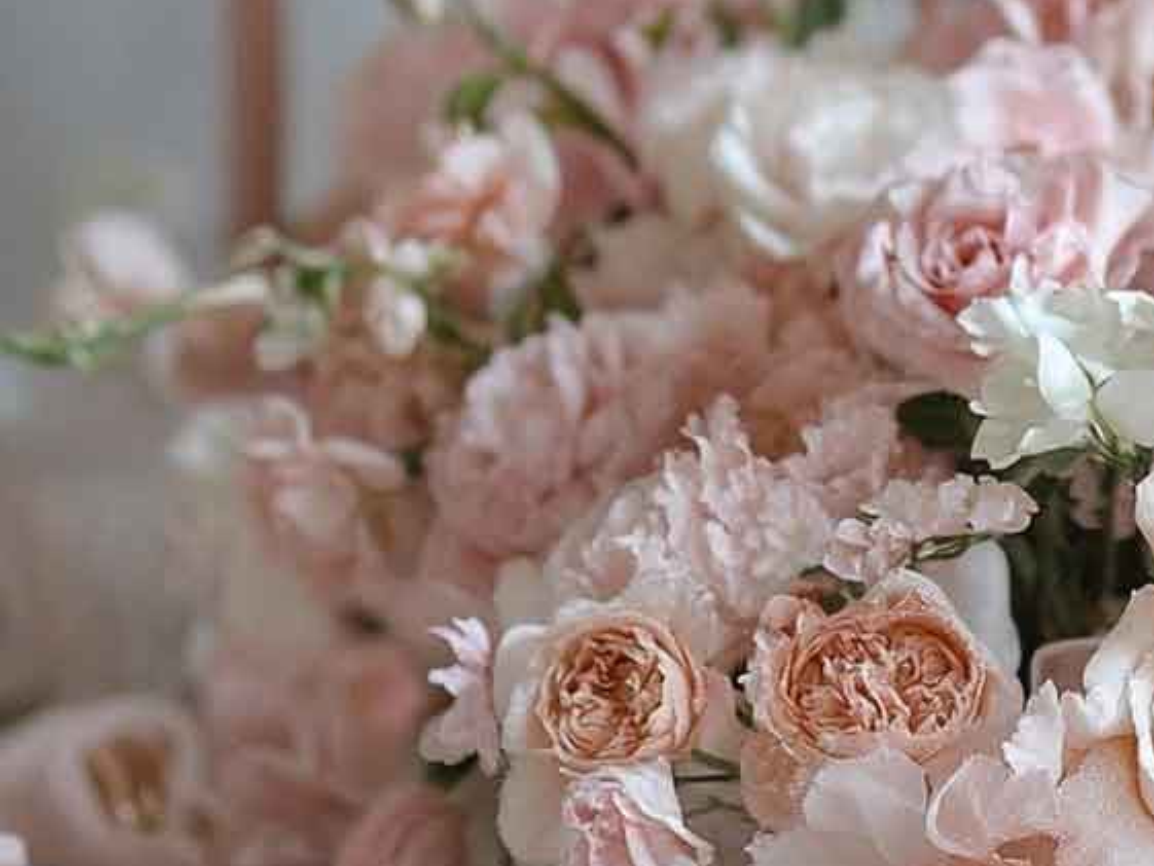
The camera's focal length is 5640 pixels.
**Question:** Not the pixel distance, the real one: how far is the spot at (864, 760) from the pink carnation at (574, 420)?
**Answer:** 0.21 metres.

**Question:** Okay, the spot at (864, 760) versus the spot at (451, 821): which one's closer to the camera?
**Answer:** The spot at (864, 760).

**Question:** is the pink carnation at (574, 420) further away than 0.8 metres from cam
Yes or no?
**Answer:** Yes.

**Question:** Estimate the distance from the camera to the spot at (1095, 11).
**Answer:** 1.67 metres.

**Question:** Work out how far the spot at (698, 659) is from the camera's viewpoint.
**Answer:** 1.46 metres.

